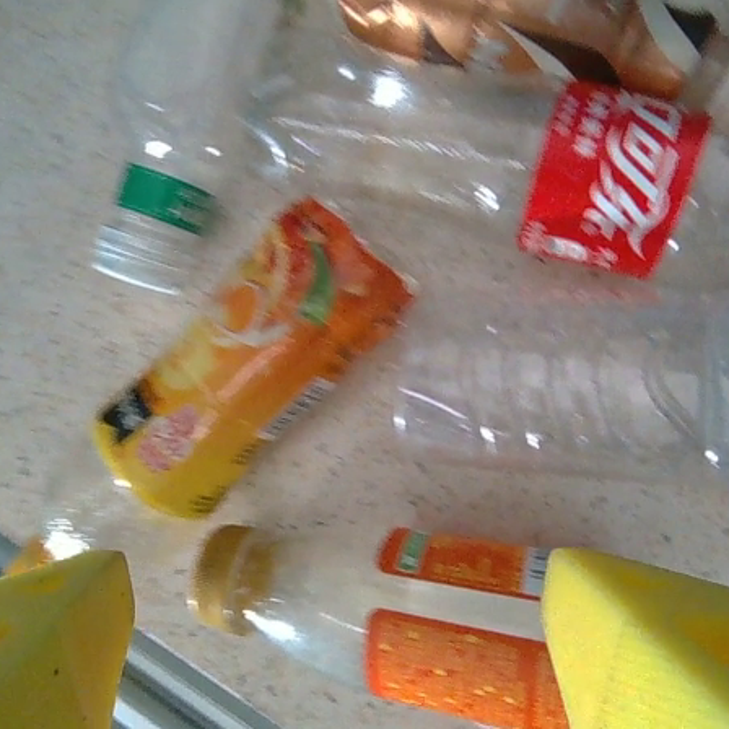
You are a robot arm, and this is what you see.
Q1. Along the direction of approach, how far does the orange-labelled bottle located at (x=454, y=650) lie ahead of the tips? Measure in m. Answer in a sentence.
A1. Along the tool axis, the orange-labelled bottle located at (x=454, y=650) sits beyond the tool tip by 0.065 meters.

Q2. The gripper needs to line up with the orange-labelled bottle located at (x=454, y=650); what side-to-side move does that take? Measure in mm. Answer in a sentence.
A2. The lateral offset of the orange-labelled bottle located at (x=454, y=650) from the gripper fingertips is 38 millimeters to the right.

